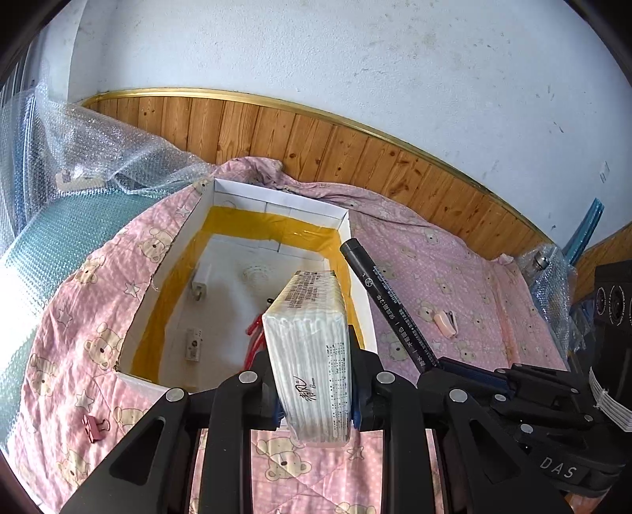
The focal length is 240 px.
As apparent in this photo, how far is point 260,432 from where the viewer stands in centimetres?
23.0

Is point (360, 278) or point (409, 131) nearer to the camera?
point (360, 278)

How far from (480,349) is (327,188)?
0.54 metres

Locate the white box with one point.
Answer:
(277, 198)

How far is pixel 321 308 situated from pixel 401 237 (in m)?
0.60

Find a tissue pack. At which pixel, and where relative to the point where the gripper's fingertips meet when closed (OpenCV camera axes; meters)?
(312, 352), offset (-0.001, -0.011, -0.065)

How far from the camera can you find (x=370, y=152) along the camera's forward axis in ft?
1.82

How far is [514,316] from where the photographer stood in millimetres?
562

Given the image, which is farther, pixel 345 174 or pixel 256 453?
pixel 345 174

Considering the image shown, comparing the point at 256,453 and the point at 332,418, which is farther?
the point at 256,453

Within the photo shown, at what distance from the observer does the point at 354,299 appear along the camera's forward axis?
291 millimetres

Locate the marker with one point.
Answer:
[387, 305]

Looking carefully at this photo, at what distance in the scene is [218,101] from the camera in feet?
1.50

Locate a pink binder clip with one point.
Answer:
[95,425]

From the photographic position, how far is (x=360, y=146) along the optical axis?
0.54 m

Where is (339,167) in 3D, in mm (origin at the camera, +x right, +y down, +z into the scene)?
(59, -257, 586)

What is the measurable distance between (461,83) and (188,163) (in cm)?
71.9

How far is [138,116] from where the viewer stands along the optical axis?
1.454 ft

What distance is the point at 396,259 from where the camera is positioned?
555 millimetres

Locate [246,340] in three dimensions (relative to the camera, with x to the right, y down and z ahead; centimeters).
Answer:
(-9.3, 9.6, 30.5)

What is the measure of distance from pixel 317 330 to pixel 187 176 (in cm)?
54.9
